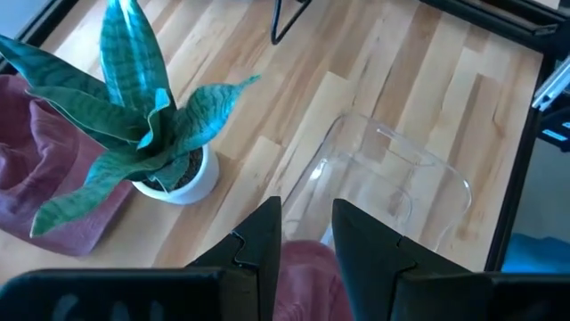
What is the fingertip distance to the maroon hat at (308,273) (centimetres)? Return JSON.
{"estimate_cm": 18.8}

